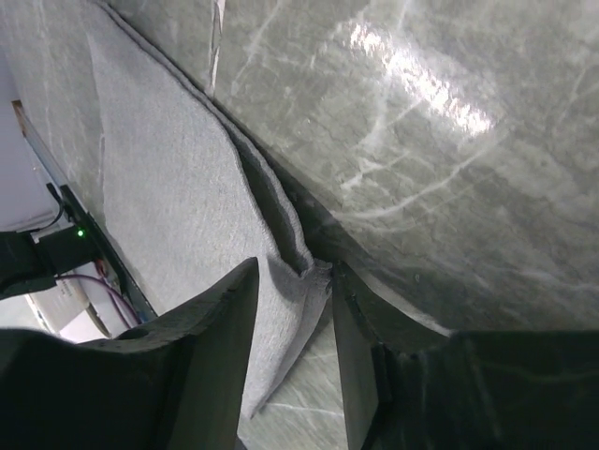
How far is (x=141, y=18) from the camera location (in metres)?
0.208

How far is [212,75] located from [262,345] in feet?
0.499

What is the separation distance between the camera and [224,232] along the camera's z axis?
0.222 metres

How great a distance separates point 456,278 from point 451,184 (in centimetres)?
3.4

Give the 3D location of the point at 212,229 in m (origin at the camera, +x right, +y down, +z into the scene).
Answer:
(-0.059, 0.004, 0.232)

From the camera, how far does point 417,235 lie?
0.129 metres

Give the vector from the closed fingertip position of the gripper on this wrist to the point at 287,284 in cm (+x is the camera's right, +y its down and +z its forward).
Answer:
(-0.4, 1.1, 2.8)

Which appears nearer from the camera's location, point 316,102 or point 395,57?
point 395,57

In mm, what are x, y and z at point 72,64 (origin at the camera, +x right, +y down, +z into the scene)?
(-212, -144, 331)

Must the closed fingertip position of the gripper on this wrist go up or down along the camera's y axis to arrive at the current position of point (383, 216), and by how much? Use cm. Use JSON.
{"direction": "up", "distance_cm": 2.1}

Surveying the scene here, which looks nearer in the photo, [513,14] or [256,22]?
[513,14]

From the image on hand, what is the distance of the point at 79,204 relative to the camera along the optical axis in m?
0.563

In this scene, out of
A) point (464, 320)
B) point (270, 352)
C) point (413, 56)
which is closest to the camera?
point (413, 56)

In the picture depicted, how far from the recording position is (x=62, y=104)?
0.413 meters

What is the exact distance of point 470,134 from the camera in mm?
102

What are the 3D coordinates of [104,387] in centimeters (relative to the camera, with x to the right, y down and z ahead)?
(-2.5, 2.1, 4.6)

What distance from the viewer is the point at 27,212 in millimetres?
809

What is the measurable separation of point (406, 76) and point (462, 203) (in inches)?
1.65

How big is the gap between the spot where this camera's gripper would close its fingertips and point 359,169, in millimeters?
48

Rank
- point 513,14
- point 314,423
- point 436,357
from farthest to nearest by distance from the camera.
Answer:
1. point 314,423
2. point 513,14
3. point 436,357

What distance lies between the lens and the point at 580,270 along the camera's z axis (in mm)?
95

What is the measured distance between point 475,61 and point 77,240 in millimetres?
588

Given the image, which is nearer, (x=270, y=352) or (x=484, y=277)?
(x=484, y=277)

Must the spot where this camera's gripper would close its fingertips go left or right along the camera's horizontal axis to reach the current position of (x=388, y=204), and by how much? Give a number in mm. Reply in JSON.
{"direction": "right", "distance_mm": 35}

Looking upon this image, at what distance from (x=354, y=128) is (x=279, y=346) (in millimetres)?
130

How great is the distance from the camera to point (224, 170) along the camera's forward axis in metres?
0.197

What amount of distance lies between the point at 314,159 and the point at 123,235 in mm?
306
